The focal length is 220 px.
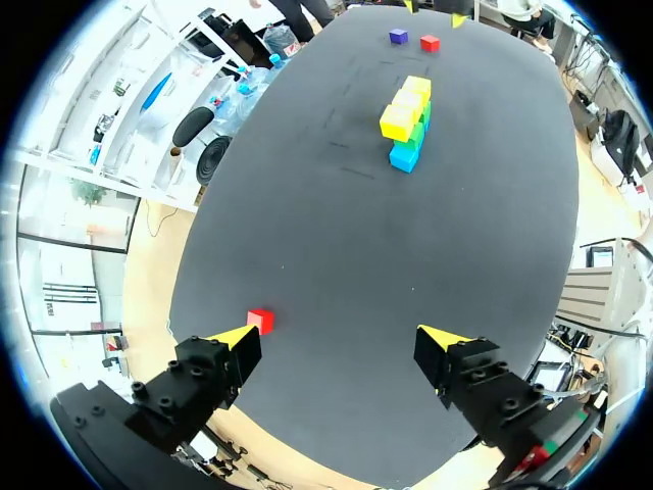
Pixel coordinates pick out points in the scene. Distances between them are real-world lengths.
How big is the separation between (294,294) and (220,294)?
16.0 cm

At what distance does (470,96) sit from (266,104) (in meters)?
0.412

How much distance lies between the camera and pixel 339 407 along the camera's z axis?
0.873 feet

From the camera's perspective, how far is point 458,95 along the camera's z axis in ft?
0.837

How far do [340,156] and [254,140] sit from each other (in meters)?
0.196

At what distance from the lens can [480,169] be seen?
0.241m

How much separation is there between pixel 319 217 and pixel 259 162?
0.171 metres

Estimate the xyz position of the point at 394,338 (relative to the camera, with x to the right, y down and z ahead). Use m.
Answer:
(0.076, 0.116, 0.257)

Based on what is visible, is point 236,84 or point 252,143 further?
point 236,84

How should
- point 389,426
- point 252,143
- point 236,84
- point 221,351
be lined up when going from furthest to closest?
point 236,84, point 252,143, point 389,426, point 221,351

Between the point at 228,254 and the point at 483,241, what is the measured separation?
406 millimetres

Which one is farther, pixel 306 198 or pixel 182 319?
pixel 182 319

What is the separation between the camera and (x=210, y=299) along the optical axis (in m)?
0.359

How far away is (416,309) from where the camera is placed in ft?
0.830

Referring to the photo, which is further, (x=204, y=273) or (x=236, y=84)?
(x=236, y=84)

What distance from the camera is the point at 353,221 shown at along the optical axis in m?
0.291

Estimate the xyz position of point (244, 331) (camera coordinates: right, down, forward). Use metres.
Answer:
(-0.045, 0.040, 0.092)

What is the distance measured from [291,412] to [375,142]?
0.466 m

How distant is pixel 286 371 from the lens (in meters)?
0.298

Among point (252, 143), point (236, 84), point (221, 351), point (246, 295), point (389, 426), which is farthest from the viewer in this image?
point (236, 84)

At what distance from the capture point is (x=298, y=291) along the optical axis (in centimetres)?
30.4

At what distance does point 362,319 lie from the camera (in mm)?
273

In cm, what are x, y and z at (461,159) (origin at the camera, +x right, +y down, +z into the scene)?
(17.9, -12.9, 25.0)
